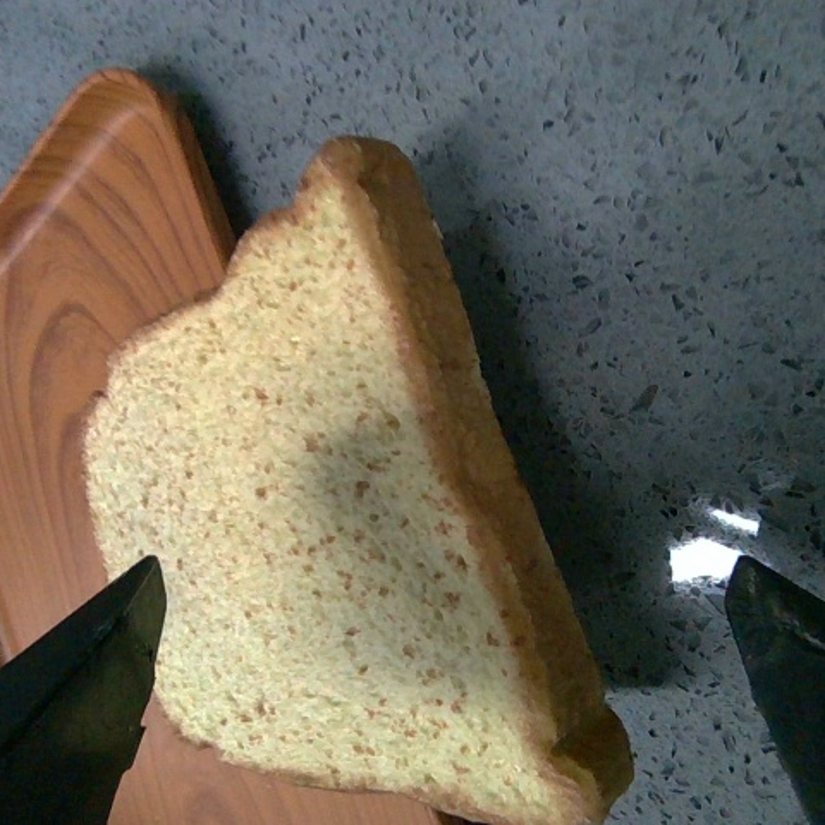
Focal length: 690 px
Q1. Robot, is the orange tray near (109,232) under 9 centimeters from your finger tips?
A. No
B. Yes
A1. A

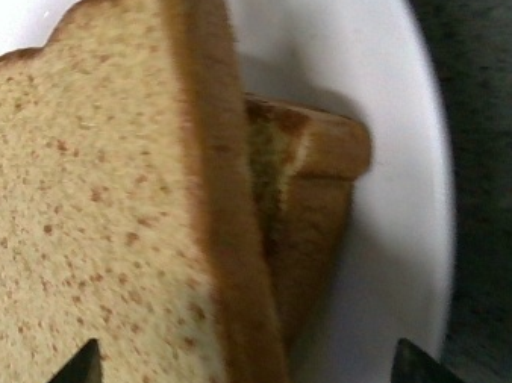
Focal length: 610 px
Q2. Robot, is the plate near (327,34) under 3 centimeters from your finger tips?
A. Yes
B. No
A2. B

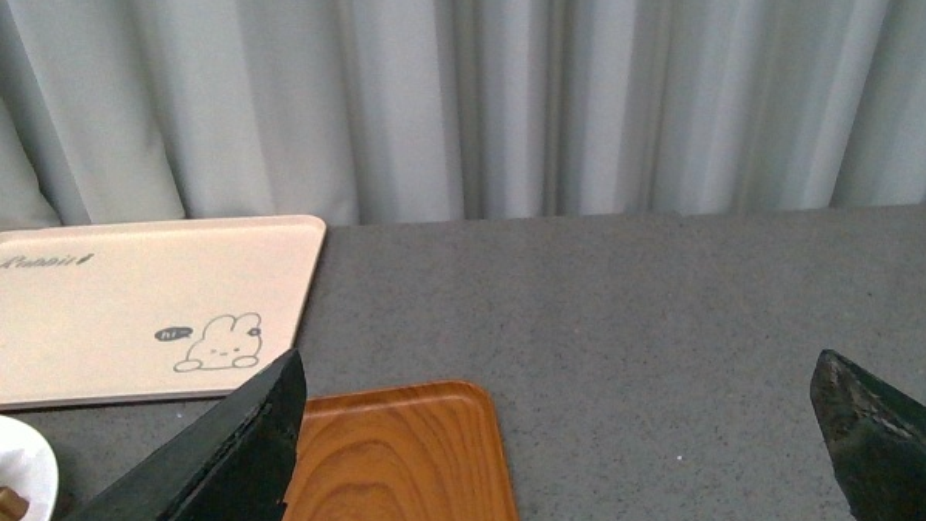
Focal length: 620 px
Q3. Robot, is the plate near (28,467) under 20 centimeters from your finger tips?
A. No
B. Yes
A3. A

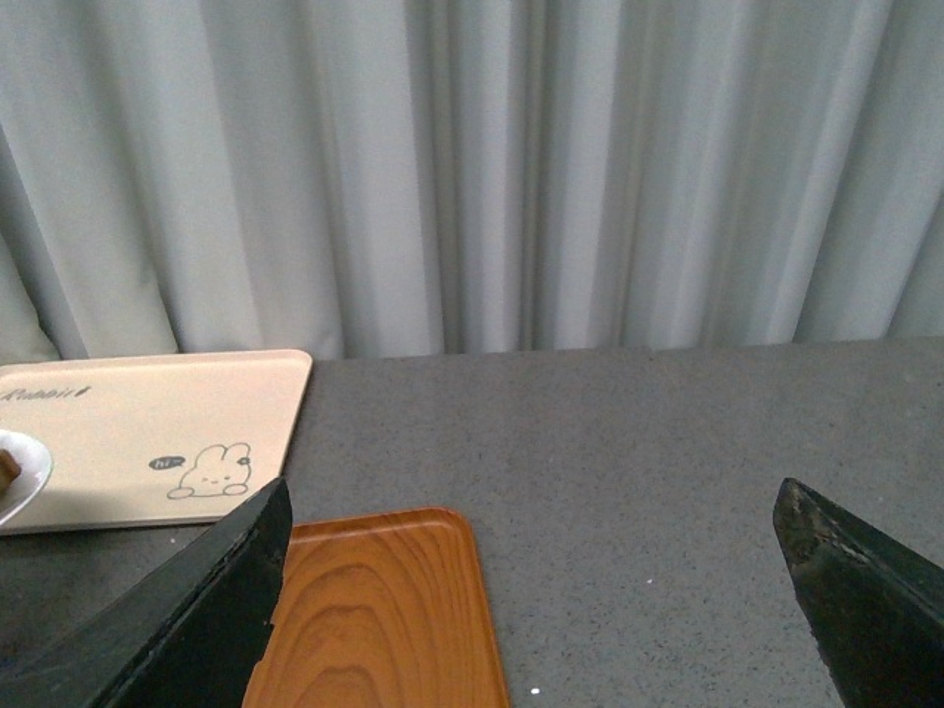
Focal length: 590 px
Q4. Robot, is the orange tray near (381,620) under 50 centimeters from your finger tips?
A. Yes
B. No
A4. A

